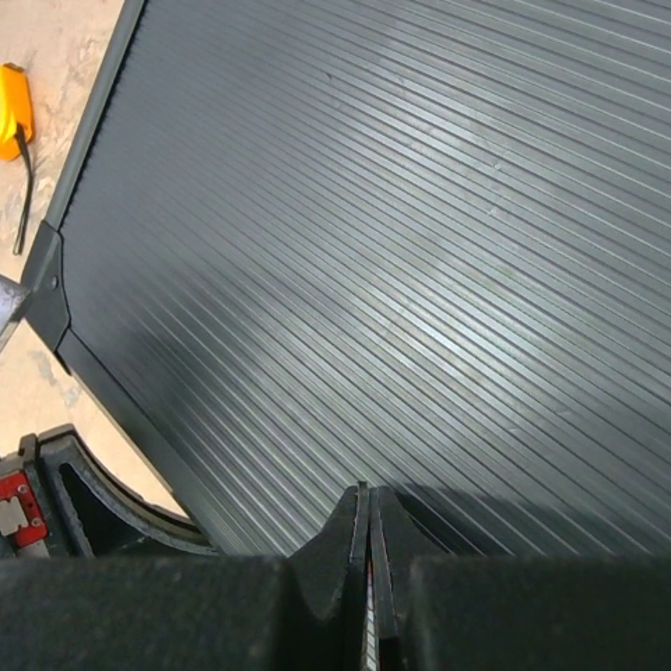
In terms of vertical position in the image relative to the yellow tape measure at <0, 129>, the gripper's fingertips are further down.
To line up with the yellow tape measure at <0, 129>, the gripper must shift left.
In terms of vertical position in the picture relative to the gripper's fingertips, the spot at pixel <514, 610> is further down.
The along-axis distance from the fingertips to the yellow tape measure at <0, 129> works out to 13.4 inches.
